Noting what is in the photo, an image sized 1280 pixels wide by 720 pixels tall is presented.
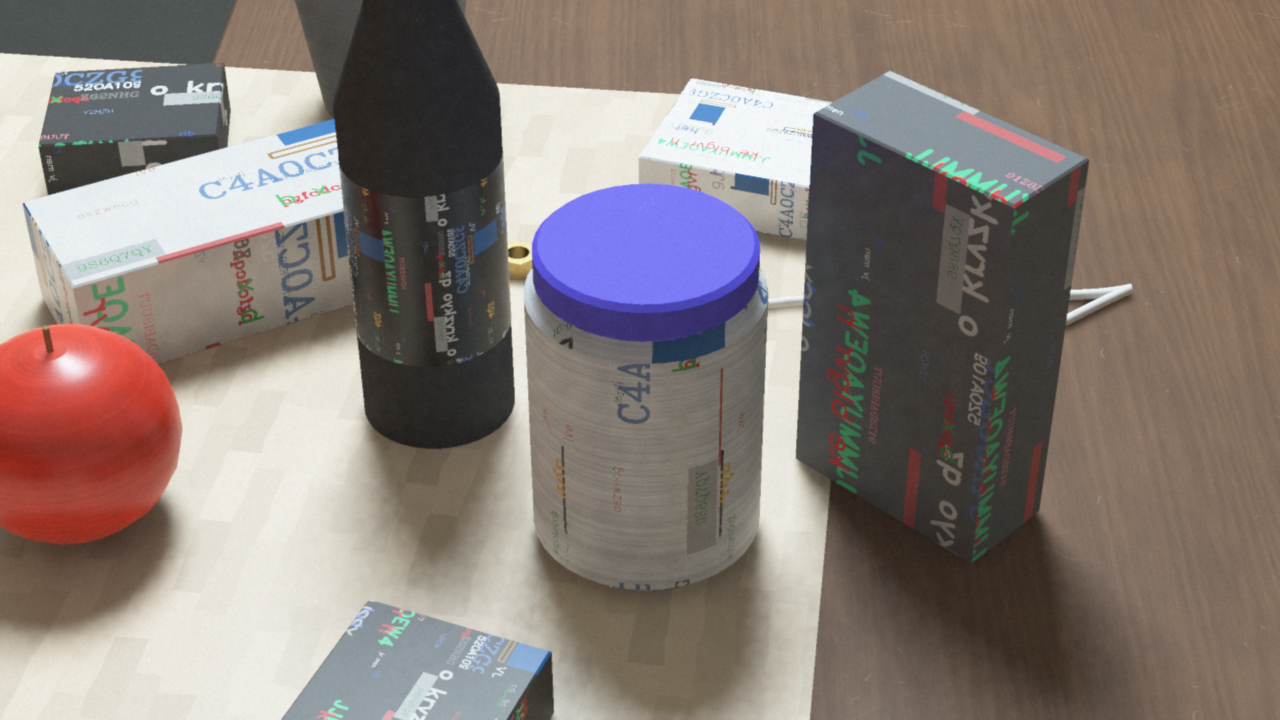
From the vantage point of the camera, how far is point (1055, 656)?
0.732 m

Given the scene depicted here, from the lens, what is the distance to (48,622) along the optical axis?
747mm

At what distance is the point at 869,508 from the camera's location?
79.4 cm

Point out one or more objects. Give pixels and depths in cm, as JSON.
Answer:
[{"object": "box", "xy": [738, 152], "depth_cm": 94.3}]

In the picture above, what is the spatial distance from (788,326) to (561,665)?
21.6 cm

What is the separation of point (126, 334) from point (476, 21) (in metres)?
0.325

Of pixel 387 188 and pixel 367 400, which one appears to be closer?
pixel 387 188

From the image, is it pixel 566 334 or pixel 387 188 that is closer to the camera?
pixel 566 334

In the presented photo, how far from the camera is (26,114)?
102.9 cm

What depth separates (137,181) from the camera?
88.8 cm

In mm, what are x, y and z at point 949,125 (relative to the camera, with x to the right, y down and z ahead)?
(104, -79, 716)

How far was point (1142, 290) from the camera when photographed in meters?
0.907

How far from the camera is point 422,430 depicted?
81.8 cm

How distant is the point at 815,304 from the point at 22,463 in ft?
0.930

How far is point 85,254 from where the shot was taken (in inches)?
33.27

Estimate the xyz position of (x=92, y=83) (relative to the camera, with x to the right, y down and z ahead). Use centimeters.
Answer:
(-25.7, -13.0, 99.7)

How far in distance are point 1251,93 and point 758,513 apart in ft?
1.363

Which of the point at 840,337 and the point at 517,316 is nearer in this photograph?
the point at 840,337
